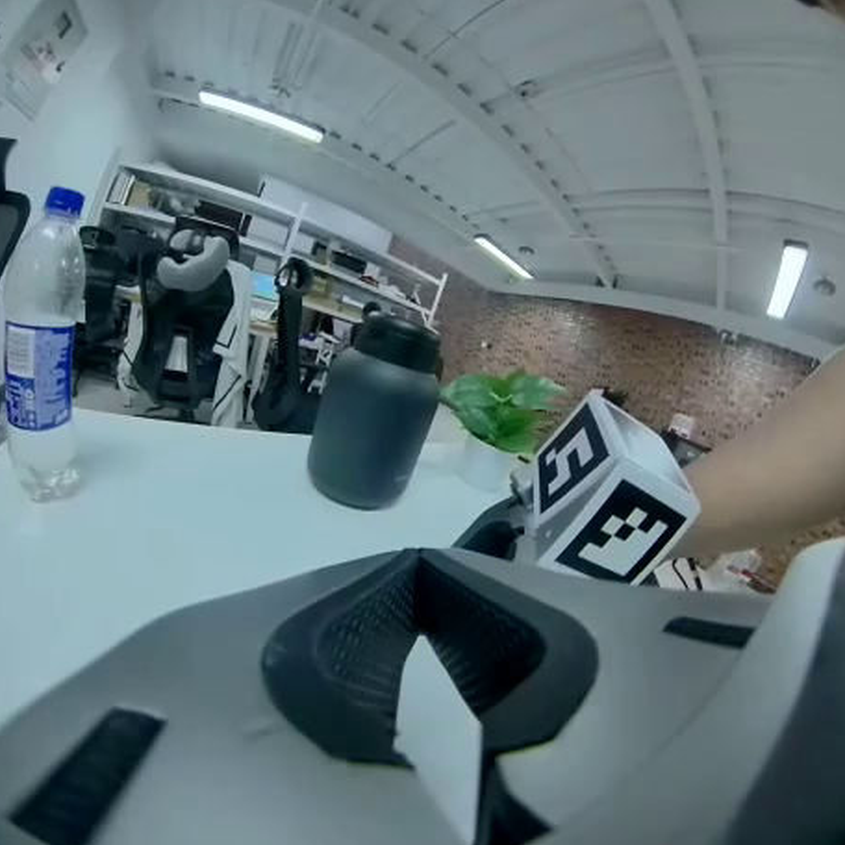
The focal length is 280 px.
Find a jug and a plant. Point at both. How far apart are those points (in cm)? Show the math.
Jug: pixel (369, 425), depth ≈ 28.6 cm
Plant: pixel (501, 410), depth ≈ 45.6 cm
Gap across the image ≈ 19.6 cm
Depth gap = 45.6 - 28.6 = 17.0 cm
Straight-line distance = √(gap across the image² + depth gap²) = √(19.6² + 17.0²) = 25.9 cm
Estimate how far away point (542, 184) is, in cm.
205.8
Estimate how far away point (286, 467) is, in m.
0.337
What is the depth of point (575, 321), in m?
3.669
